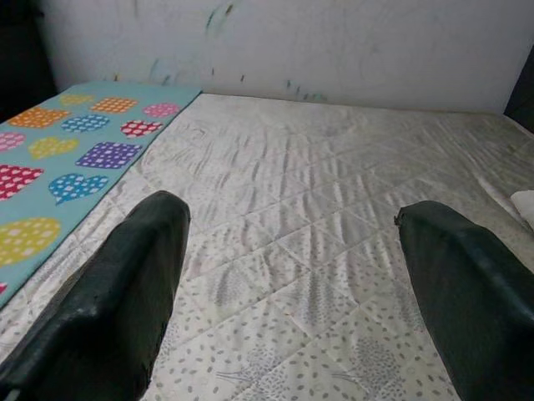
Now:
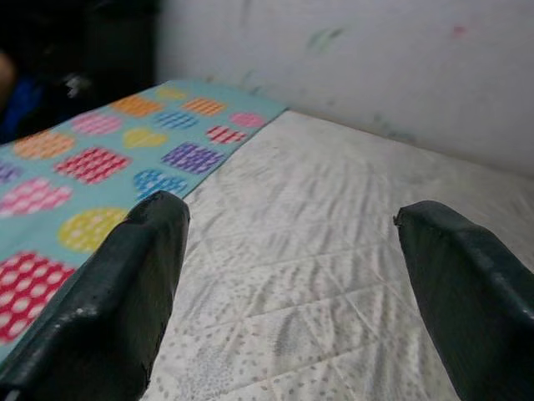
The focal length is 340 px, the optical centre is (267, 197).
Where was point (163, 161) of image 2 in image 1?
[79, 164]
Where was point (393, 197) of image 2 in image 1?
[311, 151]
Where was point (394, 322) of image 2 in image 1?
[322, 253]
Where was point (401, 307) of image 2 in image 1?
[328, 239]
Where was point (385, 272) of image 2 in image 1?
[311, 214]
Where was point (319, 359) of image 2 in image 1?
[258, 299]
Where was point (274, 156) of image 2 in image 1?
[193, 138]
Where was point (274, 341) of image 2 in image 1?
[214, 294]
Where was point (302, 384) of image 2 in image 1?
[245, 323]
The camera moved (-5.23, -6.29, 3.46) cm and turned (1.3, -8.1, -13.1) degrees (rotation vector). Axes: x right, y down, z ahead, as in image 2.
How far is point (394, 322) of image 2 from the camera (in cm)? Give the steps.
In image 1: (322, 253)
Lens distortion: small
With the camera's turn undone = (322, 253) rotated by (-1.3, 8.1, 13.1) degrees = (357, 280)
Shift in y = 280 - 322 = -42 px
Pixels from centre = 280 - 197 = 83 px
Depth = (focal length × move down - pixels from centre × move ahead) / shift = (340 × (-6.29) - 83 × 3.46) / (-42) = (-2138.6 - 287.18) / (-42) = -2425.78 / (-42) = 57.8 cm
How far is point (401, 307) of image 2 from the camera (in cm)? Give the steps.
In image 1: (328, 239)
Lens distortion: small
With the camera's turn undone = (328, 239) rotated by (-1.3, 8.1, 13.1) degrees = (366, 267)
Shift in y = 267 - 307 = -40 px
Pixels from centre = 267 - 197 = 70 px
Depth = (focal length × move down - pixels from centre × move ahead) / shift = (340 × (-6.29) - 70 × 3.46) / (-40) = (-2138.6 - 242.2) / (-40) = -2380.8 / (-40) = 59.5 cm
